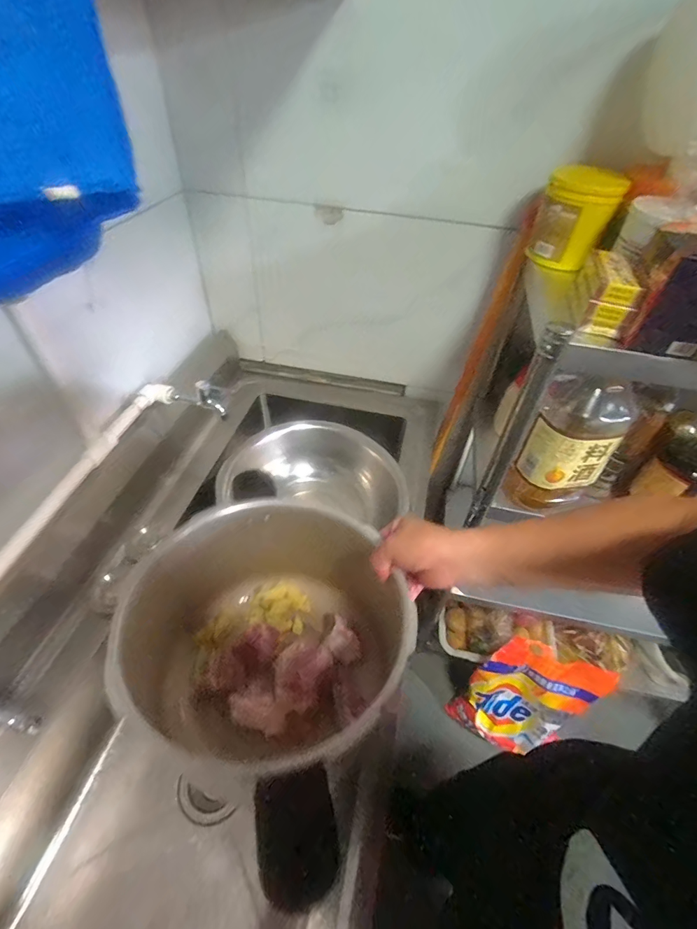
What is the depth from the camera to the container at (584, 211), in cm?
66.9
